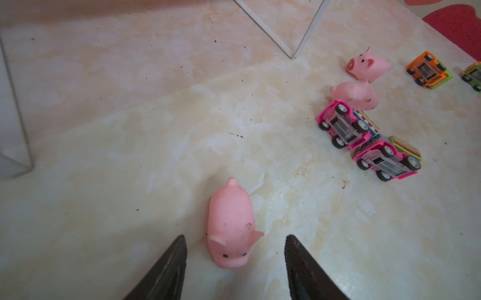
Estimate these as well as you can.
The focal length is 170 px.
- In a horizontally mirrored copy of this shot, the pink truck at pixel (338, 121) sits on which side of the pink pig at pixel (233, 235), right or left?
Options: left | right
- left
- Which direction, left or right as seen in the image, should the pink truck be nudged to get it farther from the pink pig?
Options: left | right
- right
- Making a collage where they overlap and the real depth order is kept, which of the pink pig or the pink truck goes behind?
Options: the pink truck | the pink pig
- the pink truck
